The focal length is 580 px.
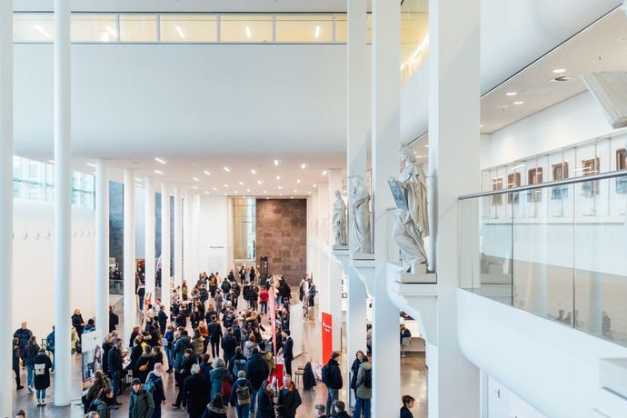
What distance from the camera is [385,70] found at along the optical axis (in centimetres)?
1039

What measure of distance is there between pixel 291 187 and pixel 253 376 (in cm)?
2366

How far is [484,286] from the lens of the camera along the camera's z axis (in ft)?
17.5

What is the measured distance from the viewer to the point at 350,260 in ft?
38.9

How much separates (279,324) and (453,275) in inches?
511

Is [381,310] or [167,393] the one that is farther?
[167,393]

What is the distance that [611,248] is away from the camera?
363cm

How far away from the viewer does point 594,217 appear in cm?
371

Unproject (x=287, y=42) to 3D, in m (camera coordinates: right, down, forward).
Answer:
(-0.73, -4.63, 16.26)

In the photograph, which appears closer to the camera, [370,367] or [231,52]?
[370,367]

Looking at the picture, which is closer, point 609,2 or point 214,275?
point 609,2

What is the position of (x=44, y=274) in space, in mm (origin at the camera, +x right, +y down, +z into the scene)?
(-9863, 2412, 20649)

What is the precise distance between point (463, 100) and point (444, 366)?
270 centimetres

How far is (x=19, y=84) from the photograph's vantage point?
52.5 ft

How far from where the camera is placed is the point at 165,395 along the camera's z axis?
1359 centimetres

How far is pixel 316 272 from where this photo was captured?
30.4 m

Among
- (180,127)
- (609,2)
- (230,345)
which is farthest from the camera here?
(180,127)

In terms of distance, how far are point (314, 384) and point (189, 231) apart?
27421 mm

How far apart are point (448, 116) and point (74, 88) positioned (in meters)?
13.2

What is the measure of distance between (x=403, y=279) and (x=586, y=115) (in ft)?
20.4

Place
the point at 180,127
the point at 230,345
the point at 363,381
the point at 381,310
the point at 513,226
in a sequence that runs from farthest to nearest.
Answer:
the point at 180,127 → the point at 230,345 → the point at 363,381 → the point at 381,310 → the point at 513,226

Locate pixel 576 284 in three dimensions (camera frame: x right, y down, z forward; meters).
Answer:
(1.66, 0.48, 3.72)

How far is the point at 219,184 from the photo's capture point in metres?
34.4
